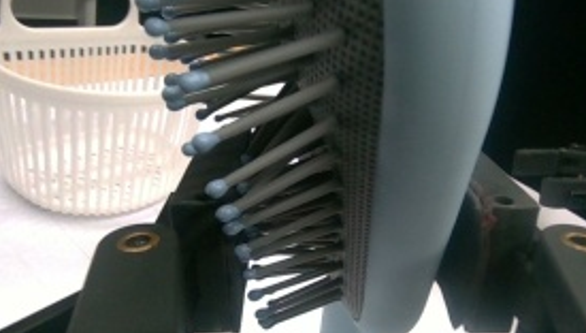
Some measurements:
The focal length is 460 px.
In the real scene, the spot at [352, 56] and the hairbrush seen at [412, 135] are separated by 1.5 centimeters, point to point.
Measured from the camera, the hairbrush seen at [412, 135] is 6.9 centimeters away.
By my estimate, the spot at [382, 124] is 7.0 centimeters from the camera.
